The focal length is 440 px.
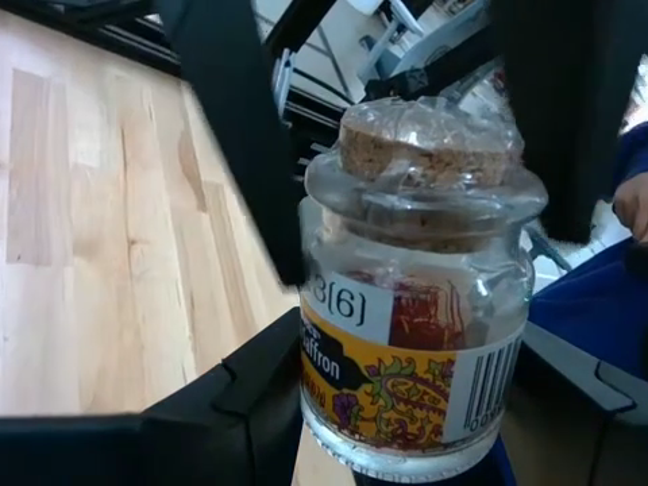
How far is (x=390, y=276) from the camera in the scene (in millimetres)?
66

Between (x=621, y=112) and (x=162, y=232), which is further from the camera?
(x=162, y=232)

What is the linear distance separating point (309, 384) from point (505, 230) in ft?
0.145

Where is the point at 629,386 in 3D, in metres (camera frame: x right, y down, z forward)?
(0.046, 0.022, 0.062)

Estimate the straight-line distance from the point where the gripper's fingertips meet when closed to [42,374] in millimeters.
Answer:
306

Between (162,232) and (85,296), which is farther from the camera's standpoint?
(162,232)

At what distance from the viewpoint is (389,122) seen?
0.069m

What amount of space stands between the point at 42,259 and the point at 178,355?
13.0 cm

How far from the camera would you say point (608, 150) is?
63 millimetres

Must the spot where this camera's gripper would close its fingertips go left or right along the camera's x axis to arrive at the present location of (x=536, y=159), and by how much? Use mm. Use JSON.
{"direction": "right", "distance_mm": 18}

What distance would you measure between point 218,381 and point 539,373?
0.174ft

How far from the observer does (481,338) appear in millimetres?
67

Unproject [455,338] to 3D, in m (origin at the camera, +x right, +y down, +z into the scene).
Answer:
(0.021, 0.015, 0.067)

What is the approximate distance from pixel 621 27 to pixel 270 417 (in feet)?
0.255

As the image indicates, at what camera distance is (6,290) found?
0.331 m

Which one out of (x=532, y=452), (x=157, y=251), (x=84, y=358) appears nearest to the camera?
(x=532, y=452)

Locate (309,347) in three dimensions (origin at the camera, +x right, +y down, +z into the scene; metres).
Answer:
(-0.002, 0.019, 0.078)

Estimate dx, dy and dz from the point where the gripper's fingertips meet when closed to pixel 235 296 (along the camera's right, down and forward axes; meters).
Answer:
(-0.108, 0.035, 0.348)

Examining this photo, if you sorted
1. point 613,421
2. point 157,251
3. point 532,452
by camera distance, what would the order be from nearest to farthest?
point 613,421, point 532,452, point 157,251

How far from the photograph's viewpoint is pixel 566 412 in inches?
2.52

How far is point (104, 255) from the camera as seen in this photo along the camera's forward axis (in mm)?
392

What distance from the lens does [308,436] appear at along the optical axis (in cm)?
41.6

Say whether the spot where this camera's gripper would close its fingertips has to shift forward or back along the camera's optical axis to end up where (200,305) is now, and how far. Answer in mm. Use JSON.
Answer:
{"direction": "forward", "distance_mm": 316}

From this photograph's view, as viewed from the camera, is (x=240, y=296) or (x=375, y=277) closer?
(x=375, y=277)

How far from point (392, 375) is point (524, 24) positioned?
66mm

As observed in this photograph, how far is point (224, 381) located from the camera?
6.8 cm

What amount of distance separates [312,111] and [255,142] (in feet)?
2.331
